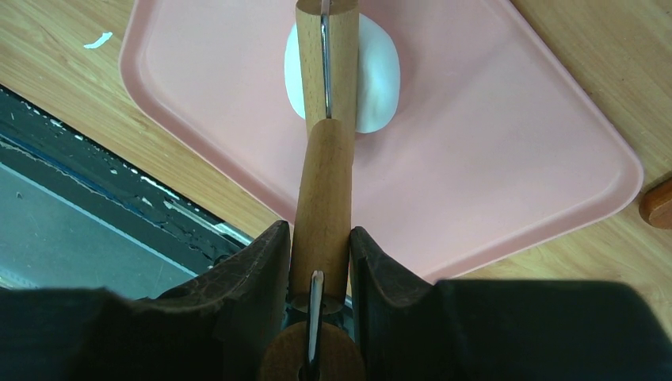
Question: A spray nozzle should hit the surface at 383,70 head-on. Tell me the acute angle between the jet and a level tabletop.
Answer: 43 degrees

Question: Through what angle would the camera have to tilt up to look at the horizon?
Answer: 48 degrees

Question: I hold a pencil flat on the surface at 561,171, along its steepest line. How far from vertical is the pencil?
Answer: 89 degrees

